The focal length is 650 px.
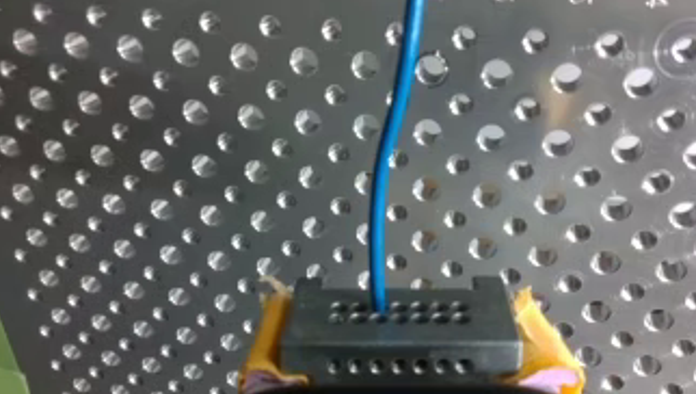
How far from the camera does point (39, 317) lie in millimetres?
297

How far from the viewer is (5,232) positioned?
278 mm

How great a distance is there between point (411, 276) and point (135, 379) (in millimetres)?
150

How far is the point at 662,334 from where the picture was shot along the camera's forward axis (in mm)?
214

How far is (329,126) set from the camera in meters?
0.214

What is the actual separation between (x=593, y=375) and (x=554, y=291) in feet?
0.127

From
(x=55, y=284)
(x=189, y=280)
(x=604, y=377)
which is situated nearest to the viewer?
(x=604, y=377)

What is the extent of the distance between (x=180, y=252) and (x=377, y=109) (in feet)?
0.342

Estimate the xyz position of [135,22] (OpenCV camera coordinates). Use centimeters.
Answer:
(-6.8, -5.6, 21.7)

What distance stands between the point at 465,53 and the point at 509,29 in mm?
14

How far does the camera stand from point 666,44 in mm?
174

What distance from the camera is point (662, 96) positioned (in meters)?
0.180

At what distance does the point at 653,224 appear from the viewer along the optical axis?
19.8 centimetres

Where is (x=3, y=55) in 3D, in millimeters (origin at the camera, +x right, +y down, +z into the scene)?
(-120, -49, 238)

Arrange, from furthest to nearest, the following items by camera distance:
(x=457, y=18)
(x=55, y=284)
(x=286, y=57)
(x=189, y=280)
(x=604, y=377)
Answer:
(x=55, y=284) → (x=189, y=280) → (x=604, y=377) → (x=286, y=57) → (x=457, y=18)

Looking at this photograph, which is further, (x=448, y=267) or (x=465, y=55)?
(x=448, y=267)

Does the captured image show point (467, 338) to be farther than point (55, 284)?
No

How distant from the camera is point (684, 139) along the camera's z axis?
184 mm

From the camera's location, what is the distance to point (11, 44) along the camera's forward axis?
0.234 meters

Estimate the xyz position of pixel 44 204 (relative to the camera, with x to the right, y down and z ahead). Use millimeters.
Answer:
(-119, 3, 265)

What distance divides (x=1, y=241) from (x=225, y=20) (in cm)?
14.9

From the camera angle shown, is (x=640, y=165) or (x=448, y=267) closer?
(x=640, y=165)

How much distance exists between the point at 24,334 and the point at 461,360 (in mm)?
263
